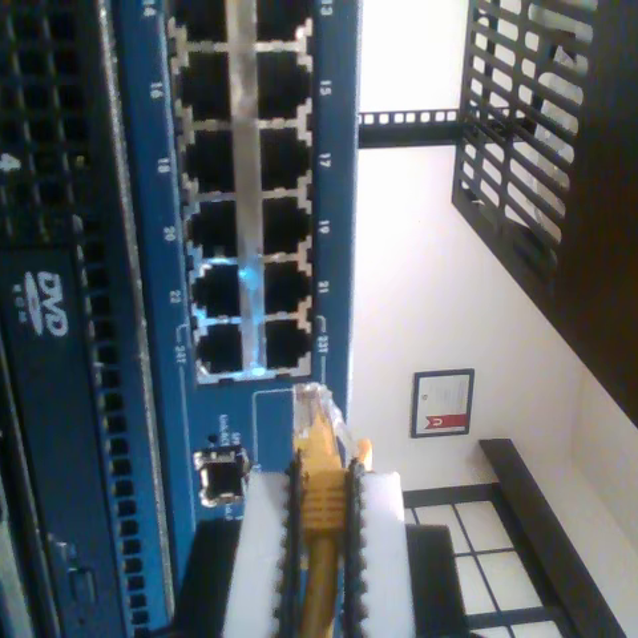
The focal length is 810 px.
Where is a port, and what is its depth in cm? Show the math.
Location: (287, 285)
Edges: (287, 262), (287, 311)
Size in pixels = 311 - 262 = 49 px
Real size ≈ 1.1 cm
Depth = focal length * real size / size in pixels = 810 * 1.1 / 49 = 18.2 cm
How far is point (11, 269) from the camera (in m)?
0.145
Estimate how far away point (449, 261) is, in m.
3.677
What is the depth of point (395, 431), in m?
4.359
